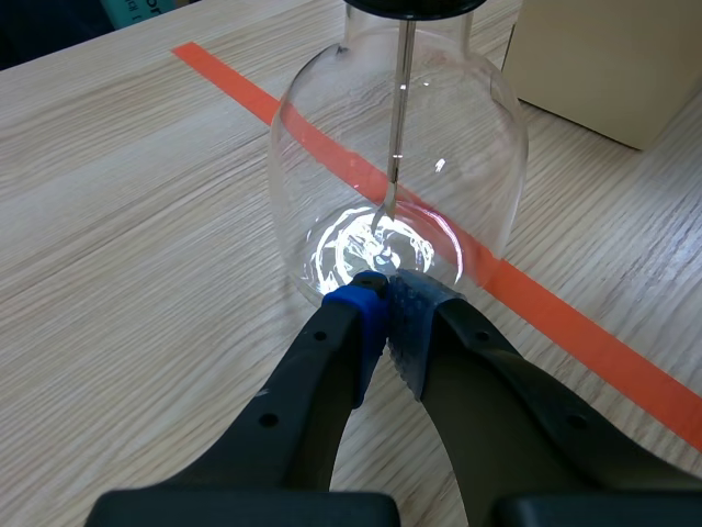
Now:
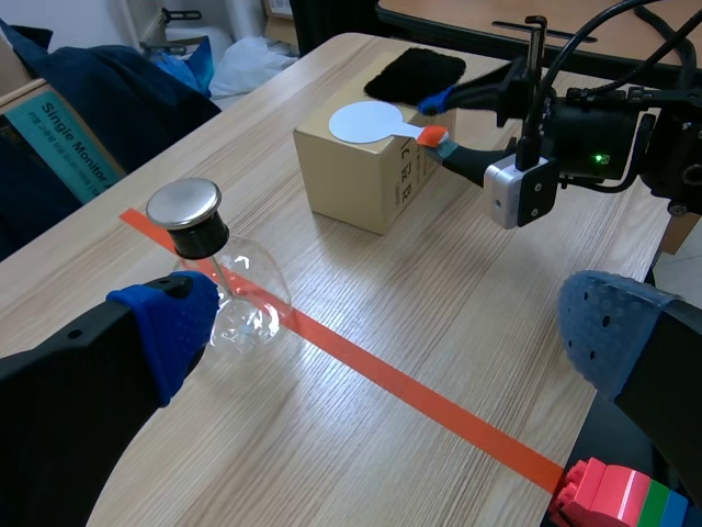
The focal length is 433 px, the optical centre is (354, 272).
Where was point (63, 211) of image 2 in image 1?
[86, 31]
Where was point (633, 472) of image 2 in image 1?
out of view
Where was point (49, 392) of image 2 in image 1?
on the gripper
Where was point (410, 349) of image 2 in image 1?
out of view
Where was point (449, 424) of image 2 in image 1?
out of view
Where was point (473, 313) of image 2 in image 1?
out of view
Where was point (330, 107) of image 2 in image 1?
out of view
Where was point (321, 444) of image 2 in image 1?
out of view
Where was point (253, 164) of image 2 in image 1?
hidden
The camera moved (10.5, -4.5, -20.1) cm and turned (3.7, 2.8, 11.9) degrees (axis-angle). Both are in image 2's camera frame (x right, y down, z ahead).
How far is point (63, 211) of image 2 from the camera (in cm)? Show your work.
Same point in image 1: (86, 31)
Lens distortion: small
Corrected for the turn = (86, 31) rotated by (-3.7, -2.8, -11.9) degrees = (22, 121)
Parallax in y = 121 − 211 = -90 px
Pixels from centre = 121 − 272 = -151 px
Depth = (focal length × move down − pixels from centre × move ahead) ÷ parallax = (433 × (-4.5) − (-151) × (-20.1)) ÷ (-90) = (-1948.5 − 3035.1) ÷ (-90) = -4983.6 ÷ (-90) = 55.4 cm
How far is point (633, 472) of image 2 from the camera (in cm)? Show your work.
Same point in image 1: out of view, so can't triangulate
Estimated depth ≈ 26.8 cm
